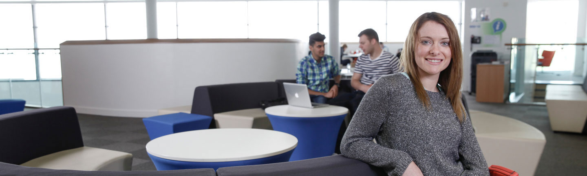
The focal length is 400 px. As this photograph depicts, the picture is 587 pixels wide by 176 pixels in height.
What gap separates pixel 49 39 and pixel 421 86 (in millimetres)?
15267

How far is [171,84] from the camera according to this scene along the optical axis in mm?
6371

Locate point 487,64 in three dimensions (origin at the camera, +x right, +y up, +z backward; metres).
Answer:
(3.96, 0.49, -8.24)

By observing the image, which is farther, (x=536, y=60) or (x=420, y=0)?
(x=420, y=0)

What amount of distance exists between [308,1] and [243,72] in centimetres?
809

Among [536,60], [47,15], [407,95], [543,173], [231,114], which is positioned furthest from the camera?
[47,15]

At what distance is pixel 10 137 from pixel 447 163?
92.6 inches

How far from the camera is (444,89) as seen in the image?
4.67 ft

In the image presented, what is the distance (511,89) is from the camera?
7793mm

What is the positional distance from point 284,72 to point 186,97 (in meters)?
1.65

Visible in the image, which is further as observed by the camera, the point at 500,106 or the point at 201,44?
the point at 500,106

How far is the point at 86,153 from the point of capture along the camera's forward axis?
8.69 feet

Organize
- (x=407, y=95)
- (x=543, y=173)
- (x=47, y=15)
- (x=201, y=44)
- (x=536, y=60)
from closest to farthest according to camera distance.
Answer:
1. (x=407, y=95)
2. (x=543, y=173)
3. (x=201, y=44)
4. (x=536, y=60)
5. (x=47, y=15)

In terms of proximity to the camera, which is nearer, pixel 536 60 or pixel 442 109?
pixel 442 109

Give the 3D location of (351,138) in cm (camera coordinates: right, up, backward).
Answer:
(19, -16, -130)

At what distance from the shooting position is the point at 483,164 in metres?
1.37

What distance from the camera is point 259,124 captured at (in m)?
4.05

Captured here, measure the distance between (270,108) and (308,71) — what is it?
0.97 meters

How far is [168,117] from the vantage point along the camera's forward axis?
3.96 meters

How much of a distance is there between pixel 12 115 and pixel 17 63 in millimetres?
6253

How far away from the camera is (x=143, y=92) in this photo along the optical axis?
6.48 meters

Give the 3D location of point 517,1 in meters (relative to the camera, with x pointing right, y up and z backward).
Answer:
(5.35, 2.05, -9.62)

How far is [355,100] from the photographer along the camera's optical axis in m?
3.99
